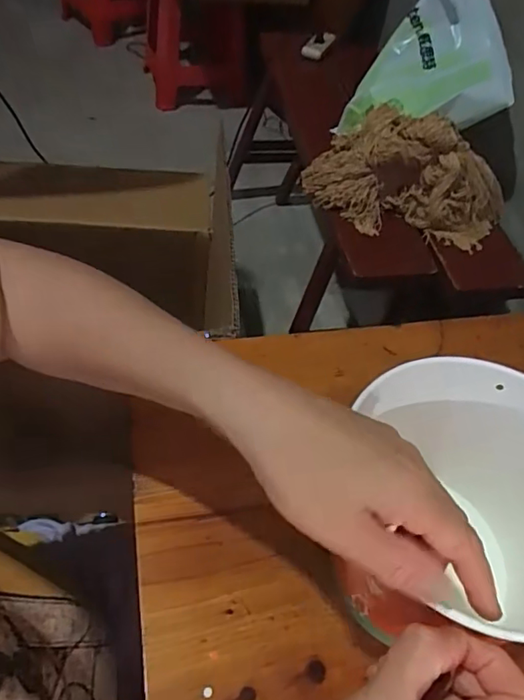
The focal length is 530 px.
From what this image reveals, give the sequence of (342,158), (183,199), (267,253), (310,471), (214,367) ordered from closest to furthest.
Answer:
1. (310,471)
2. (214,367)
3. (342,158)
4. (183,199)
5. (267,253)

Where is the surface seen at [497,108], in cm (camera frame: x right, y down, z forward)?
(43.2, -44.3, 97.5)

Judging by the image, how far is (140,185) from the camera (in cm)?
112.3

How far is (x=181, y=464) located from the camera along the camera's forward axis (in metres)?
0.432

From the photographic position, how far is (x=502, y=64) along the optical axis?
94.6cm

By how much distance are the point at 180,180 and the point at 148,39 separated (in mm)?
1827

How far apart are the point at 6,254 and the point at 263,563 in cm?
27.4

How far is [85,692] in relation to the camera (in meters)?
0.340

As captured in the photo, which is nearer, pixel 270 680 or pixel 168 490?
pixel 270 680

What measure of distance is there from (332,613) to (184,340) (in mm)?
222

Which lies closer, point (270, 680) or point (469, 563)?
point (469, 563)

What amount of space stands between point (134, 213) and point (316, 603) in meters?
0.873

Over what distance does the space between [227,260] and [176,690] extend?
0.849 meters

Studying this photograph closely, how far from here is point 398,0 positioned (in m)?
1.518

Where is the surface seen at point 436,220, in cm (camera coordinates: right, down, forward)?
(32.2, -23.8, 97.8)

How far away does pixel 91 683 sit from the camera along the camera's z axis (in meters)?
0.348

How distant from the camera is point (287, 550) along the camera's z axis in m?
0.391

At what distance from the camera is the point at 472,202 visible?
0.950 metres

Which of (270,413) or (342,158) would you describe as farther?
(342,158)

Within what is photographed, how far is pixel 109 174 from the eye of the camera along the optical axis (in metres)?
1.138

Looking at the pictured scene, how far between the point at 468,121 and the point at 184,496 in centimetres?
94.5

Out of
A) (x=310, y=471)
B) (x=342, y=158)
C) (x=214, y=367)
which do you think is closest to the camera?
(x=310, y=471)

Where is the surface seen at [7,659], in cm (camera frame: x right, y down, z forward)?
(-13.1, 15.8, 27.2)
